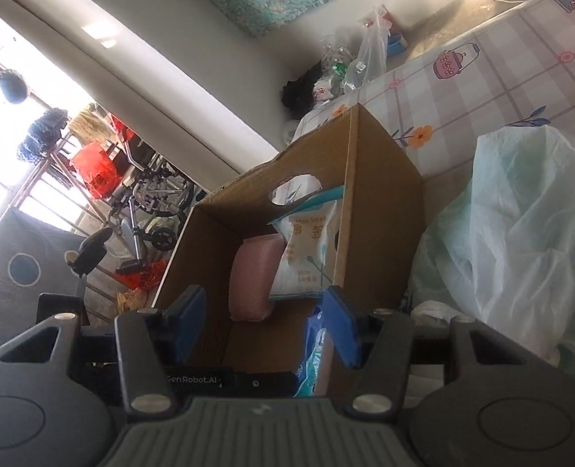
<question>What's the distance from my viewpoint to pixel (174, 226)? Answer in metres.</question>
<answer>About 2.307 metres.</answer>
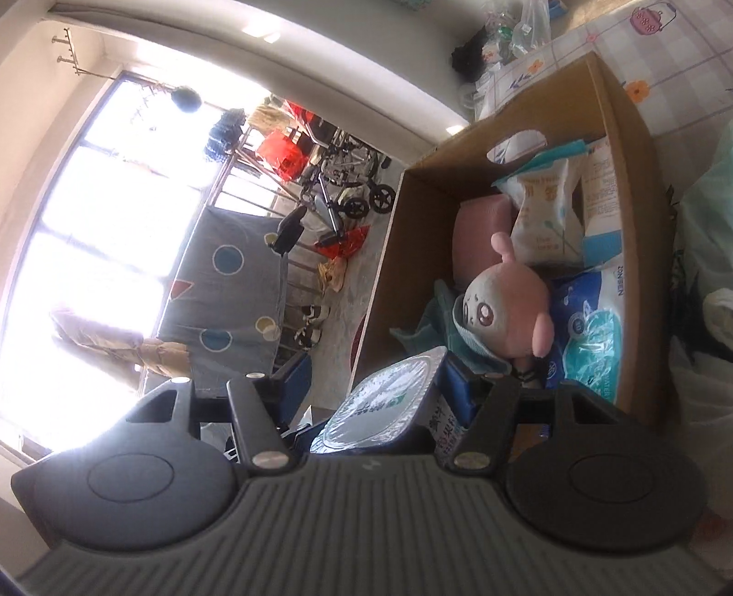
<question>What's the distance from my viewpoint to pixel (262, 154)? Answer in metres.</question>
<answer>About 2.139 metres.</answer>
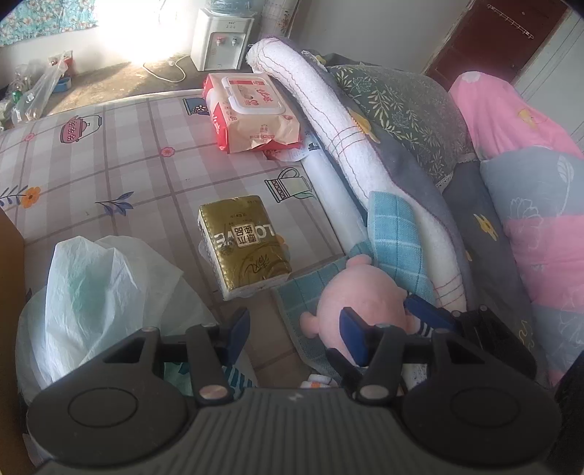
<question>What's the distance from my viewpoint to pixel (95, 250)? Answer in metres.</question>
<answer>About 0.146 metres.</answer>
